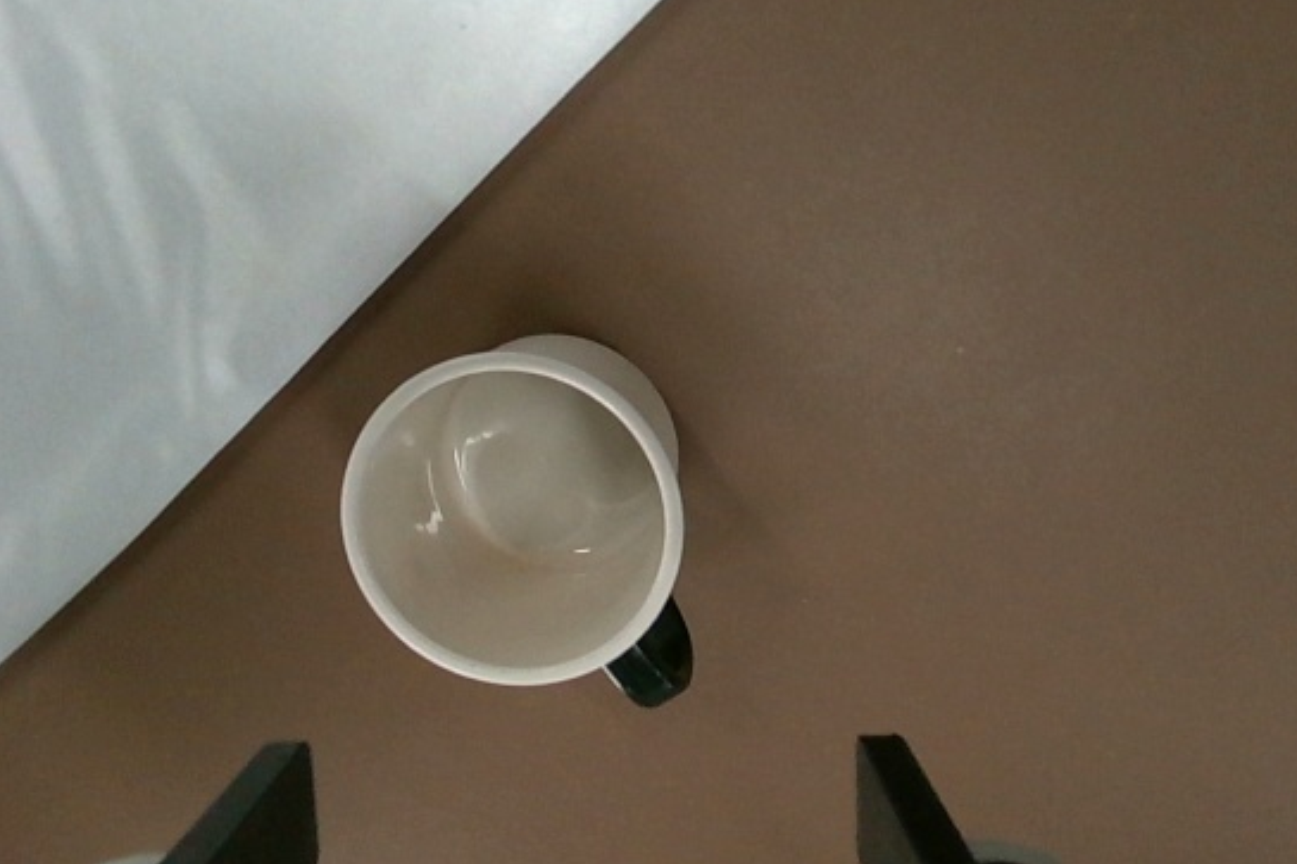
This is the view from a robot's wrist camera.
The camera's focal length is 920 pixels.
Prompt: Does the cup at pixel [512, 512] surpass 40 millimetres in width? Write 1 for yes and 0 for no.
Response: 1

